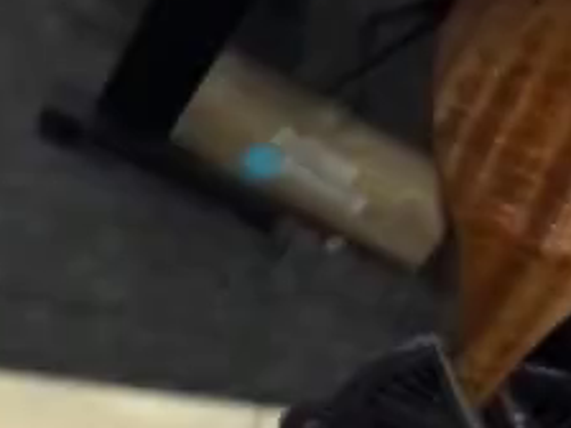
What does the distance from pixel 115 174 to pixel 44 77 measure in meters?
0.251

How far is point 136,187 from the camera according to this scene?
73.60 inches

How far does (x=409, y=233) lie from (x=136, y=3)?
81.4 cm

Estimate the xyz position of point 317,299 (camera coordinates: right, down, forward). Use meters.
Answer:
(0.067, 0.181, 1.948)

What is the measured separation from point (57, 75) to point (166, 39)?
0.405m

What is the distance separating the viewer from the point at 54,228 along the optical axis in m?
1.714

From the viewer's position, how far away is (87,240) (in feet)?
5.689

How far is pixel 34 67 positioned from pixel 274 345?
74.2 cm

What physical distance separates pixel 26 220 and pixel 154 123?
0.295 metres

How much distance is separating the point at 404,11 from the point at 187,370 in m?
1.563

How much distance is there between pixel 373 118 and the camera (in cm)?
241.3

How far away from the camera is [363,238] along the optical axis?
2.051m

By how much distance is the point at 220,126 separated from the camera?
1868 millimetres

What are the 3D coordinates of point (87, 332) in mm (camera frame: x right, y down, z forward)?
(-349, 210, 1619)

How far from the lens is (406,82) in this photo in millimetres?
2601

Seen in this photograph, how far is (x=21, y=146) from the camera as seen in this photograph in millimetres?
1776

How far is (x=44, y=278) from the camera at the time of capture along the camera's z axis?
5.364 ft

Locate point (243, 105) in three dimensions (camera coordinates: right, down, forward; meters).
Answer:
(-0.088, -0.220, 1.943)
